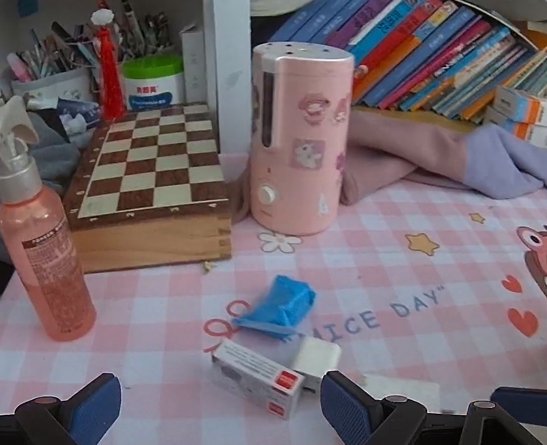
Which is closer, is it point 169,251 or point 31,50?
point 169,251

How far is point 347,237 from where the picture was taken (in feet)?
1.225

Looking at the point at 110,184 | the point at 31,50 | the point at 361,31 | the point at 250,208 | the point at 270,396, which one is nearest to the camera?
the point at 270,396

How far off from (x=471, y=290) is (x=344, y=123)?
0.595 ft

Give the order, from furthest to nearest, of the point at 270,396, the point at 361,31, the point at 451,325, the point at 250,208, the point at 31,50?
the point at 31,50 > the point at 361,31 > the point at 250,208 > the point at 451,325 > the point at 270,396

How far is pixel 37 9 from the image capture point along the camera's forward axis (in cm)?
59.3

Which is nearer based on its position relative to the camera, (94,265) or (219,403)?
(219,403)

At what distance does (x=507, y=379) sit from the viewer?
9.81 inches

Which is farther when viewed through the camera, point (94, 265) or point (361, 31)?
point (361, 31)

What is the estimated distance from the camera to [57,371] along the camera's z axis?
23.0 centimetres

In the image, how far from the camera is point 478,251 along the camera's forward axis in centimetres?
37.5

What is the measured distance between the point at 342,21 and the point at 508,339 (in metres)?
0.441

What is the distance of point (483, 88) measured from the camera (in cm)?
56.3

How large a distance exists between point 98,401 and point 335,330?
0.203 metres

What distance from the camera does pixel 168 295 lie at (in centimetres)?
29.9

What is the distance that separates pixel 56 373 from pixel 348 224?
28.9 centimetres

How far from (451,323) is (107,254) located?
0.283 meters

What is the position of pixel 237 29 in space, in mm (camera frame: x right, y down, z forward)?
(-35, -221, 422)

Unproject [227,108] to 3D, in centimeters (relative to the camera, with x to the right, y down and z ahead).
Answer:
(-5.2, -13.7, 46.7)

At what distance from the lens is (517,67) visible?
535 mm

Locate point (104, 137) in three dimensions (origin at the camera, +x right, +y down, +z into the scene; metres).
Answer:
(-0.192, -0.104, 0.435)

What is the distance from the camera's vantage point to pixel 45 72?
539 millimetres

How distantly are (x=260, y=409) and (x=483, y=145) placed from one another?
426 mm
